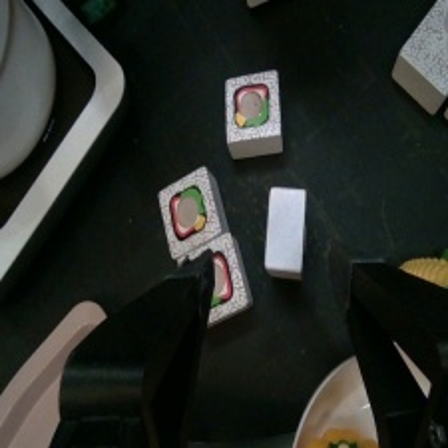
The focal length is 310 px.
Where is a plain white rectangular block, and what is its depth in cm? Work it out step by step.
Pixel: (287, 206)
Opposite edges: (268, 232), (304, 233)
Size in the image = √((304 - 268)² + (233 - 232)²) = 36 px
Physical size ≈ 2.0 cm
Depth = focal length · physical size / size in the image = 310 · 2.0 / 36 = 17.2 cm
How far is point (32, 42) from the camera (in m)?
0.211
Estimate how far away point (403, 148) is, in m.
0.212
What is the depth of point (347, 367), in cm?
17.0
